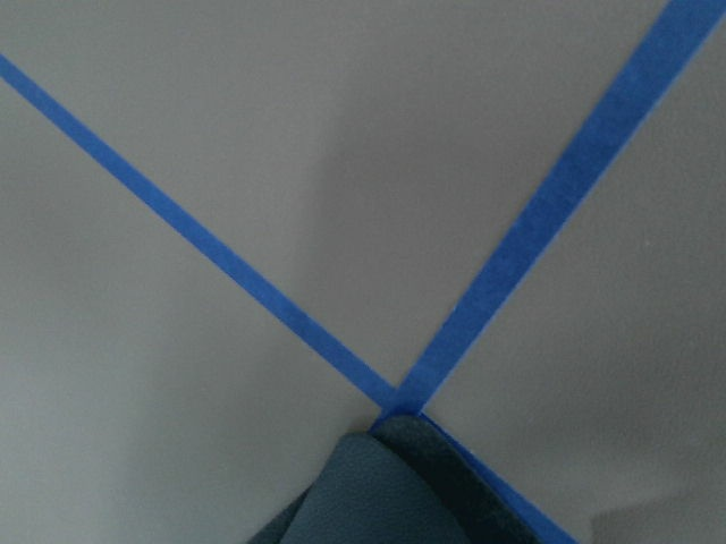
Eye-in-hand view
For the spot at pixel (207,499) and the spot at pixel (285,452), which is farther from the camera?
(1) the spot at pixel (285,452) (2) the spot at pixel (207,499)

(2) the spot at pixel (207,499)

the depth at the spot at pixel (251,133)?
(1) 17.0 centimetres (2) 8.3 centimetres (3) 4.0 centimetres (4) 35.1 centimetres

(1) 17.0 centimetres

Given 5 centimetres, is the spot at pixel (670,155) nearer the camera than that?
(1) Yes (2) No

(2) No

